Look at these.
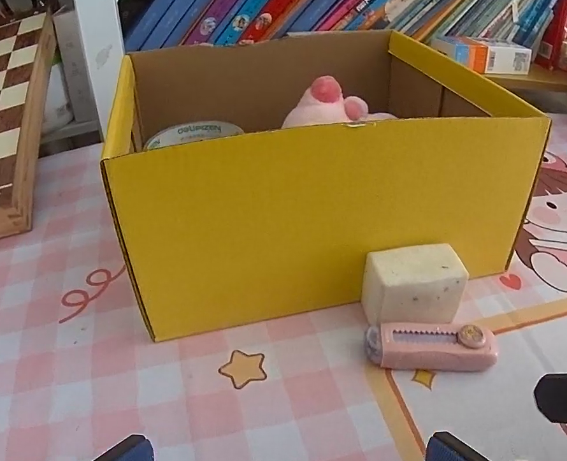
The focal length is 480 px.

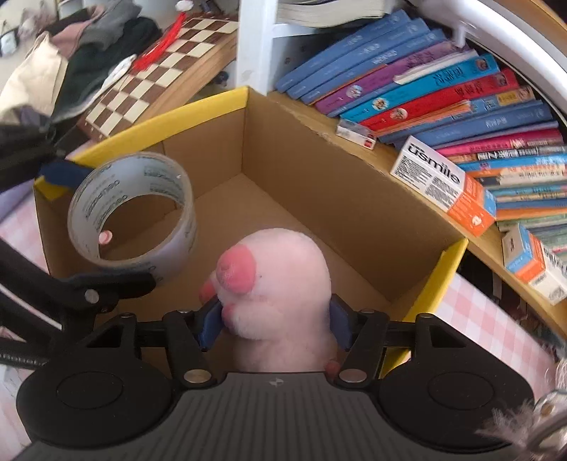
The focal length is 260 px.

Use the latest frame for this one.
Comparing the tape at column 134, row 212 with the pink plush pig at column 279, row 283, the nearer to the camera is the pink plush pig.
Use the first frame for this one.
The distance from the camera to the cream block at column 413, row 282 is 24.5 cm.
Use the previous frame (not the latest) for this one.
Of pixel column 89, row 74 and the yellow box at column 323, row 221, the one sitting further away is pixel column 89, row 74.
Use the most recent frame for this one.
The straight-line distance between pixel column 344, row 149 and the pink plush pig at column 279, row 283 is 12.5 cm.
